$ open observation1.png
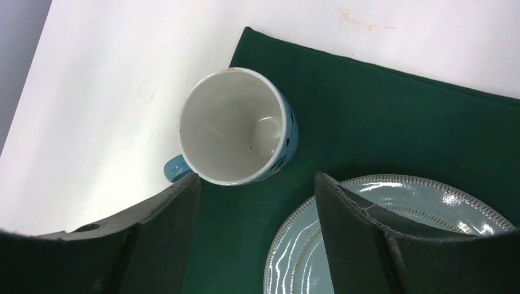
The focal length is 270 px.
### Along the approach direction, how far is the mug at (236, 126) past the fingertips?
9.4 cm

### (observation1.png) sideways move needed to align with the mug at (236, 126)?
2.0 cm left

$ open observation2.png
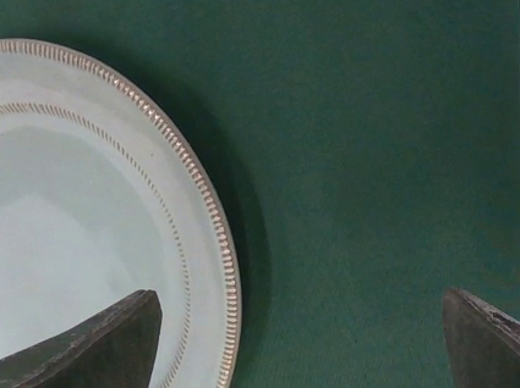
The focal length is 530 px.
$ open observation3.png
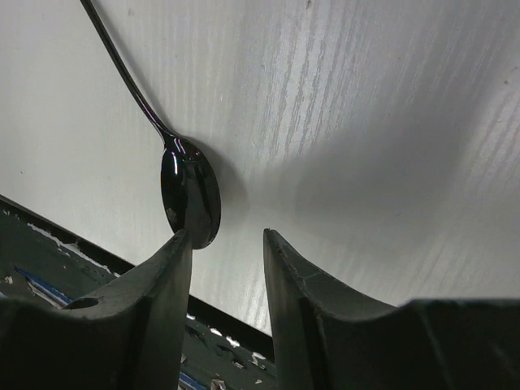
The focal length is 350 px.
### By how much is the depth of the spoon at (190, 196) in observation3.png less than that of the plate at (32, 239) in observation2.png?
10.1 cm

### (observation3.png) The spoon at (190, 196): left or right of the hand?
left

